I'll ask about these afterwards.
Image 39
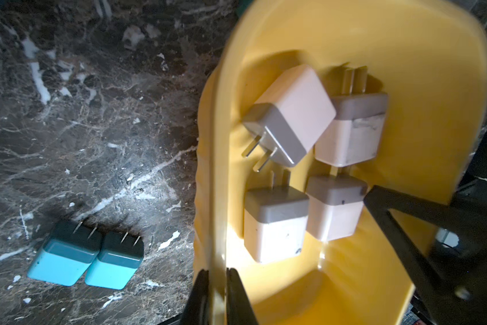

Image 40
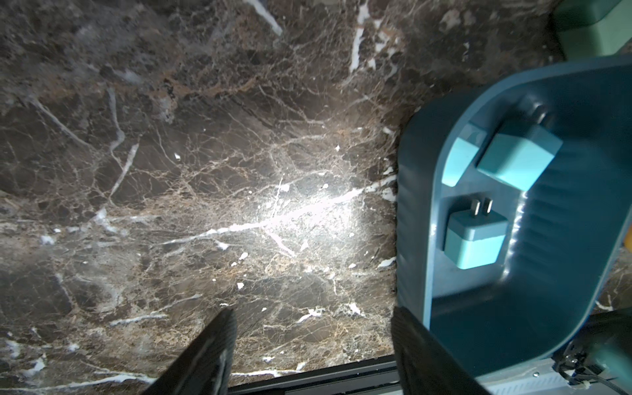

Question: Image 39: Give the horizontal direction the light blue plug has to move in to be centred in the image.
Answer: right

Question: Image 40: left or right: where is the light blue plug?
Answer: right

